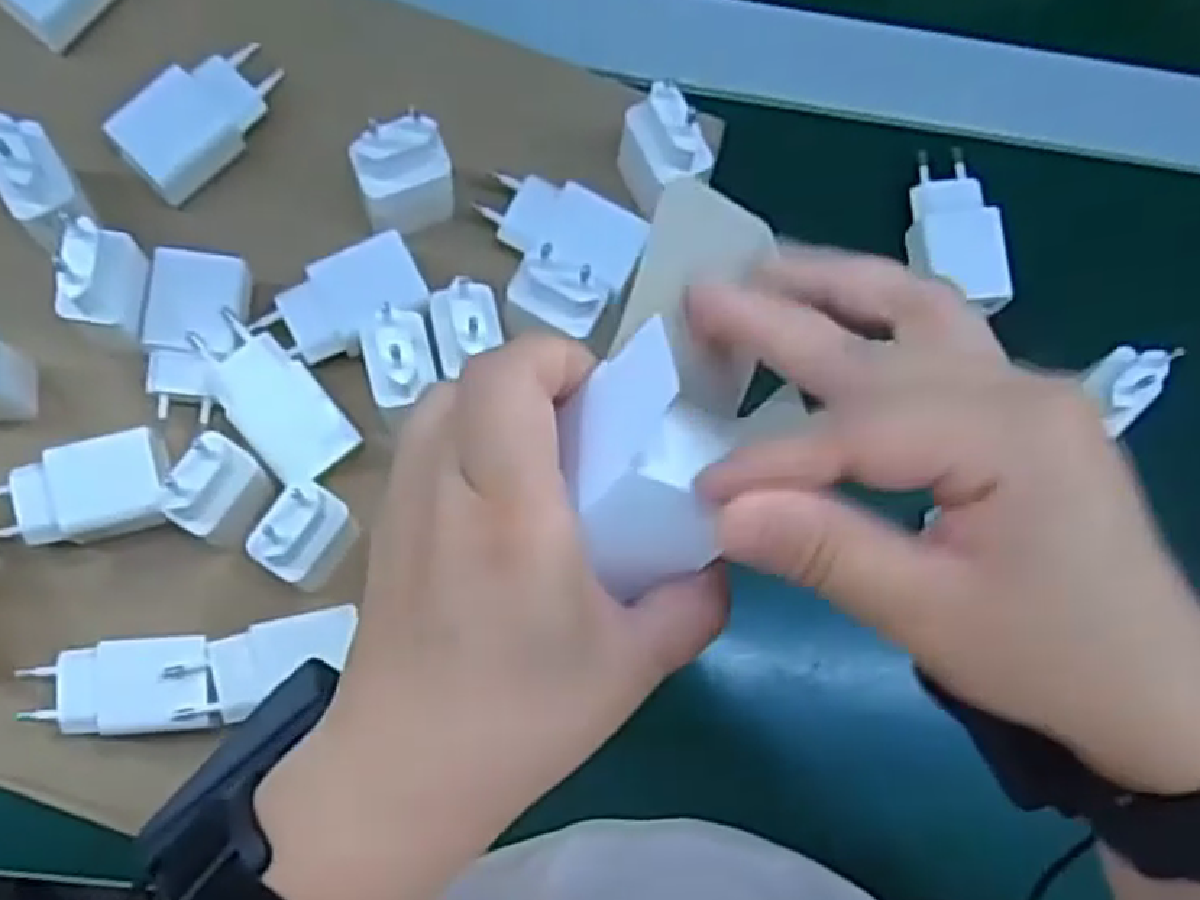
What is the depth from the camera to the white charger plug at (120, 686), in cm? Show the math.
Edge pixels: (20, 717), (218, 706)
Actual size across the line of sight ≈ 8.3 cm
Apparent size = √((218 − 20)² + (717 − 706)²) = 198 px
Focal length ≈ 1100 px
Distance = focal length × actual size ÷ apparent size = 1100 × 8.3 ÷ 198 = 46.1 cm
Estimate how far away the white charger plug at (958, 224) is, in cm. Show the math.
Edge pixels: (958, 153), (985, 315)
Actual size across the line of sight ≈ 7.8 cm
Apparent size = √((985 − 958)² + (315 − 153)²) = 164 px
Distance = focal length × actual size ÷ apparent size = 1100 × 7.8 ÷ 164 = 52.3 cm
